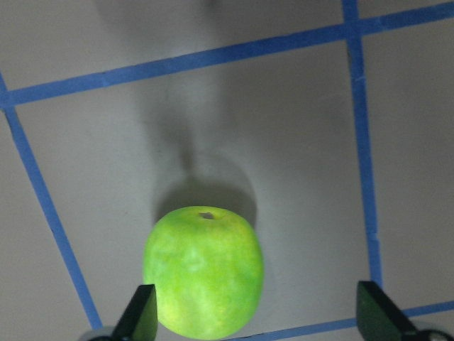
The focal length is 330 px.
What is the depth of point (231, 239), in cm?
20.7
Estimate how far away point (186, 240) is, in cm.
20.1
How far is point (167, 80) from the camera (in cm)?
21.6
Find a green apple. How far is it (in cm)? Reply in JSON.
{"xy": [203, 261], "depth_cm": 19.6}
